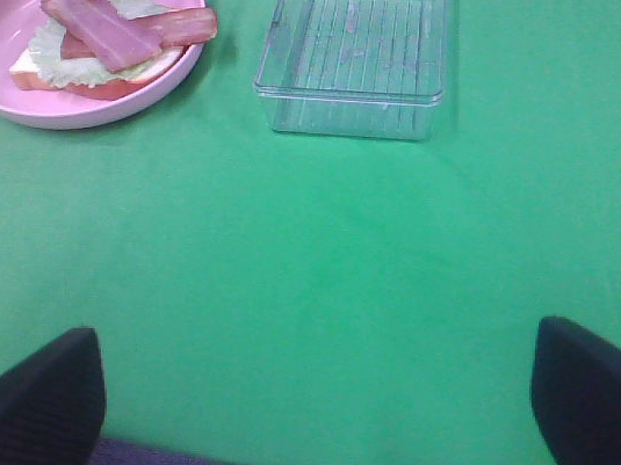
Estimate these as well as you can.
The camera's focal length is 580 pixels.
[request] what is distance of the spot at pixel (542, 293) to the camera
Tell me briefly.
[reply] From where the picture was taken, the spot at pixel (542, 293) is about 34.4 centimetres away.
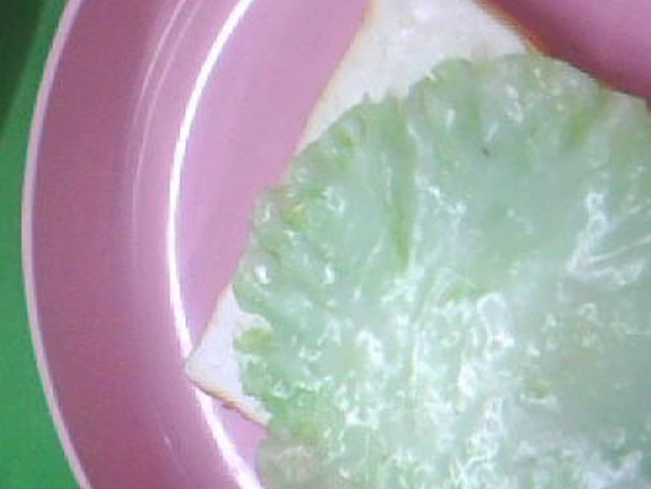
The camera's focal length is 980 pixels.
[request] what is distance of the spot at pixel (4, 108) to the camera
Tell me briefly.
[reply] From where the picture was taken, the spot at pixel (4, 108) is about 28.5 centimetres away.
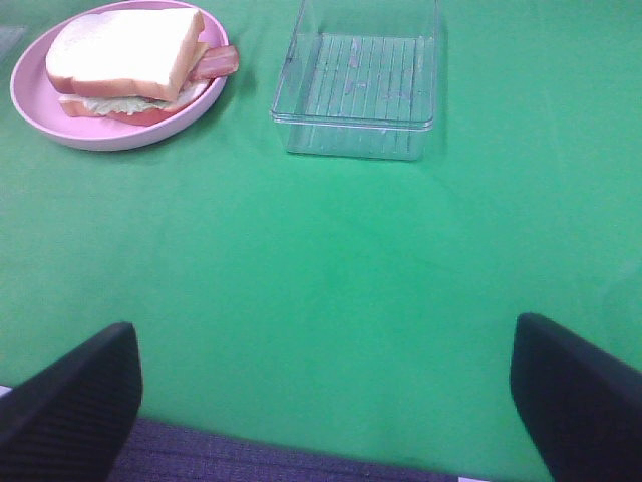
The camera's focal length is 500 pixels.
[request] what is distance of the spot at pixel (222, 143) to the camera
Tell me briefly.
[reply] From where the picture was taken, the spot at pixel (222, 143) is about 44.1 centimetres away.
